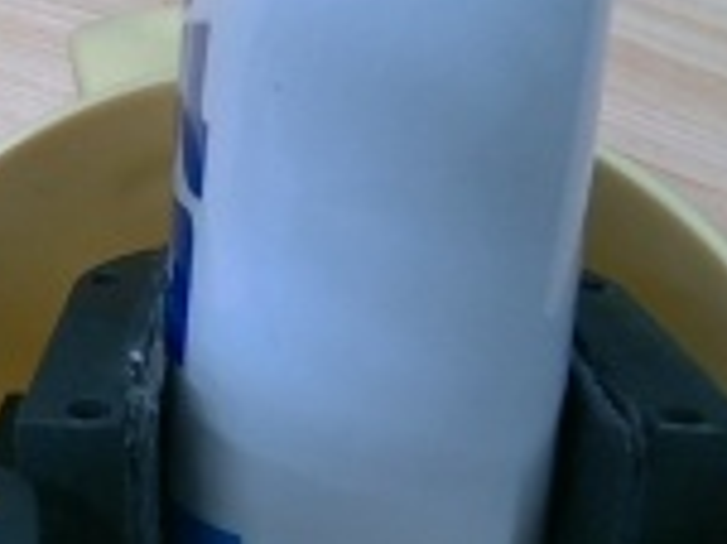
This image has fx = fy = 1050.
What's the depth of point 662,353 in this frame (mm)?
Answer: 83 millimeters
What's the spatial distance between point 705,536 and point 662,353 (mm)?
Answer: 14 millimeters
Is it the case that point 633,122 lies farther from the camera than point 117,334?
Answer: Yes
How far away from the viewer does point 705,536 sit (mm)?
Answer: 77 millimeters
